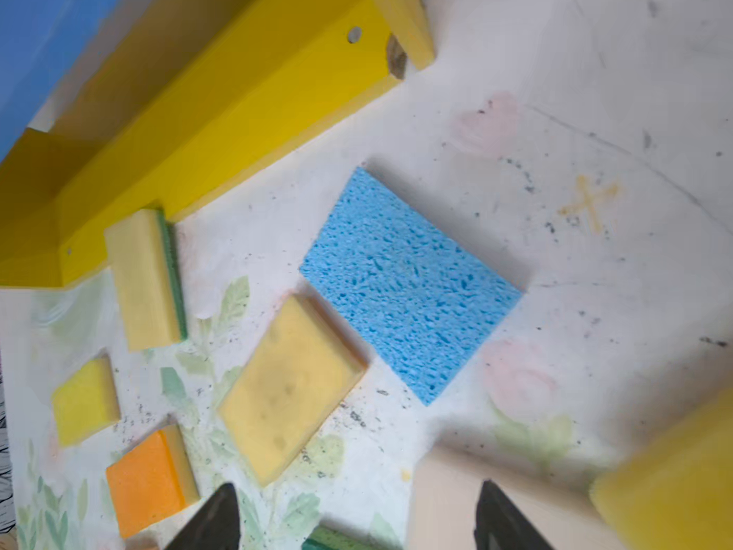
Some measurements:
Operator: If a scanner swept across the photo starting from its left edge, which would it reach first, the yellow sponge at (301,372) or the light blue sponge at (423,300)?
Robot: The yellow sponge.
Operator: Taking rightward in the camera view as positive, is the sideways position of the light blue sponge at (423,300) minus that of the gripper negative or positive?
Robot: Positive.
